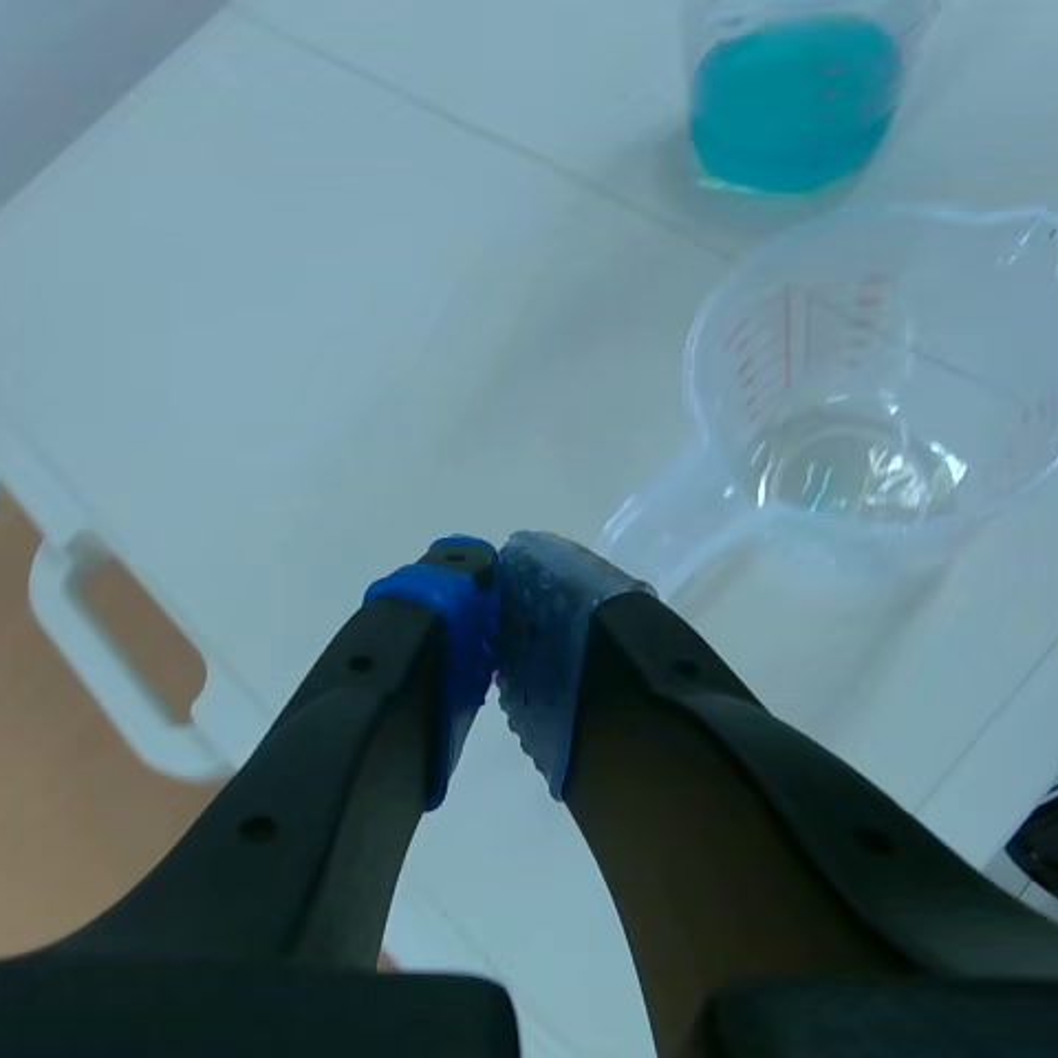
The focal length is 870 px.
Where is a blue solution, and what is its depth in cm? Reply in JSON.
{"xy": [792, 98], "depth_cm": 31.6}
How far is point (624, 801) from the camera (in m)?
0.09
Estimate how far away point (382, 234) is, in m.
0.41
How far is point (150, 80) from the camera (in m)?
0.51
